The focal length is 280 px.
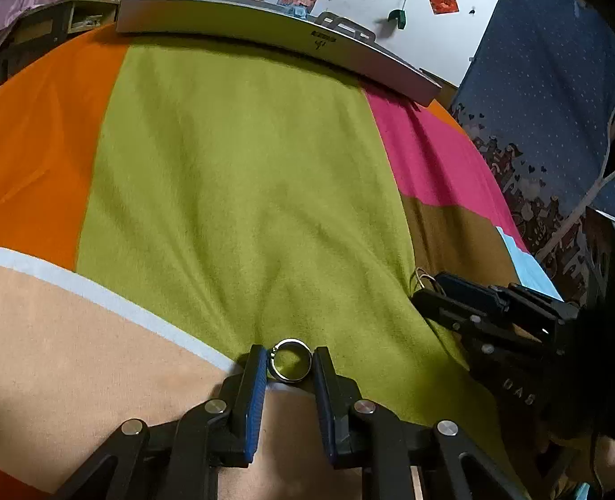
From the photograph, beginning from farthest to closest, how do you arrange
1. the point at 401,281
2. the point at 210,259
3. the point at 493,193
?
the point at 493,193 > the point at 401,281 > the point at 210,259

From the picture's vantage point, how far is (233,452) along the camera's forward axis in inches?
2.21

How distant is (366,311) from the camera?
143 millimetres

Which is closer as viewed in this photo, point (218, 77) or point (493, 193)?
point (218, 77)

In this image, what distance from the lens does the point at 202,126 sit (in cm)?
15.7

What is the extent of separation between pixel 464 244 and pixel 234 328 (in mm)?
196

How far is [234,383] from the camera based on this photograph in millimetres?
86

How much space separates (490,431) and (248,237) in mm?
186

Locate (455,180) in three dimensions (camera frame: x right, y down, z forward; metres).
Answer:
(0.148, -0.073, 0.241)

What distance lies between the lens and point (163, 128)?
0.14 metres

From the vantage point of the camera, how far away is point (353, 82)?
0.24m

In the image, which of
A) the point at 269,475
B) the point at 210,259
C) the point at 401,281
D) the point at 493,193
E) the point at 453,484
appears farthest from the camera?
the point at 493,193

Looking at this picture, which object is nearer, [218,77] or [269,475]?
[269,475]

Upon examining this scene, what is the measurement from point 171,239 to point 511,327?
0.728ft

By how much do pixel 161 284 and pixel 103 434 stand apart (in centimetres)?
6.5

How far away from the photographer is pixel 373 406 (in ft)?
0.24

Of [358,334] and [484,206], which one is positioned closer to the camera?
[358,334]

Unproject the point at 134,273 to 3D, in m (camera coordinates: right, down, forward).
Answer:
(-0.071, 0.008, 0.097)

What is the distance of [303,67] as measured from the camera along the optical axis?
8.30 inches

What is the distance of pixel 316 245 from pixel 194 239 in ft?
0.22

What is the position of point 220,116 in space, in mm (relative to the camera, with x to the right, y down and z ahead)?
(-57, -93, 166)

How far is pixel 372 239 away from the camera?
0.18 m

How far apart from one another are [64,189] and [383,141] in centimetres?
23.7
